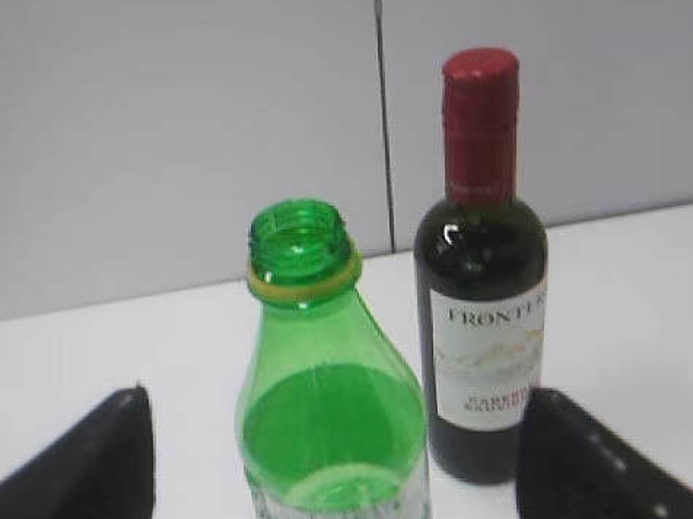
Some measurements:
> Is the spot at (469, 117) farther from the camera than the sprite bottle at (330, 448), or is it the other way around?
spot at (469, 117)
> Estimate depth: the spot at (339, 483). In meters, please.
0.219
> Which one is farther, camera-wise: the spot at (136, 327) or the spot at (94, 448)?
spot at (136, 327)
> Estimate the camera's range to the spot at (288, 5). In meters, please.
0.465
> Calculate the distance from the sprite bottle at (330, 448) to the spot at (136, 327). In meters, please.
0.348
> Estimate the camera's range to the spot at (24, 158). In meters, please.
0.494
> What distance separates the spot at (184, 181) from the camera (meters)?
0.526
